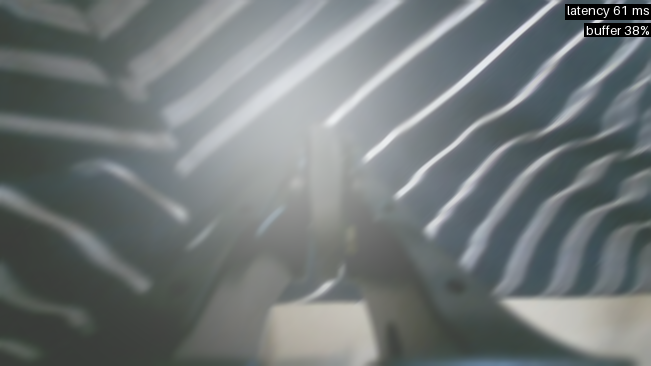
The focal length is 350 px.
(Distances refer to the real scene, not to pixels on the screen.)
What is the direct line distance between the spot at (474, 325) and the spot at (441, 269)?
In the real scene, the spot at (474, 325) and the spot at (441, 269) are separated by 0.013 m, point to point.
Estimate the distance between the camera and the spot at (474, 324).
The z-distance from the camera to the spot at (474, 324) is 0.055 m.
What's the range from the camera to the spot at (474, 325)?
From the lens, the spot at (474, 325) is about 0.055 m away.
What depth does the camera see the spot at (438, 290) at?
The spot at (438, 290) lies at roughly 0.062 m from the camera.
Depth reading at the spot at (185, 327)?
The distance from the camera to the spot at (185, 327) is 0.054 m.
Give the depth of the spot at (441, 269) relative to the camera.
From the viewpoint of this photo, the spot at (441, 269) is 0.066 m away.
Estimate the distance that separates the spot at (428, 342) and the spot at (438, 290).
The spot at (428, 342) and the spot at (438, 290) are 0.009 m apart.
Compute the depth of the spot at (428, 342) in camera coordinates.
The spot at (428, 342) appears at a camera distance of 0.062 m.
